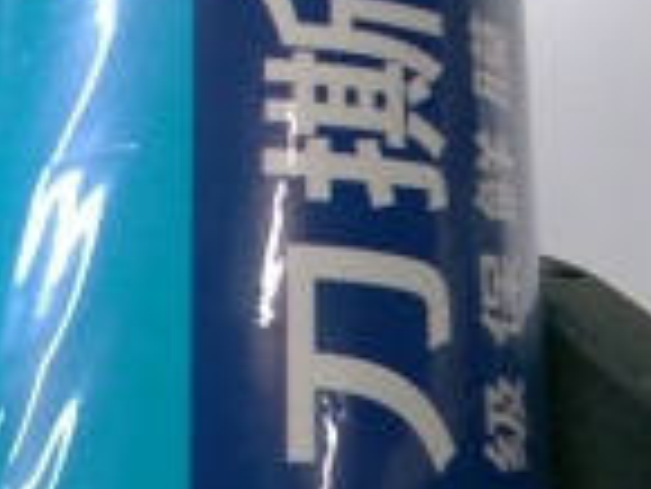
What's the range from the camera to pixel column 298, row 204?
approximately 6.5 centimeters

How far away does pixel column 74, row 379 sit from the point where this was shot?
approximately 6.1 centimeters

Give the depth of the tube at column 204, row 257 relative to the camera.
approximately 6.2 centimeters

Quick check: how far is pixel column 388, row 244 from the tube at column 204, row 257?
approximately 1.3 centimeters

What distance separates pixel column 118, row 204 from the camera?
approximately 6.3 centimeters

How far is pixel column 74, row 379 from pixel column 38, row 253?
approximately 0.9 centimeters

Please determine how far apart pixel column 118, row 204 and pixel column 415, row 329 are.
approximately 2.1 centimeters

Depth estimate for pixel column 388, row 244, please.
approximately 6.8 centimeters

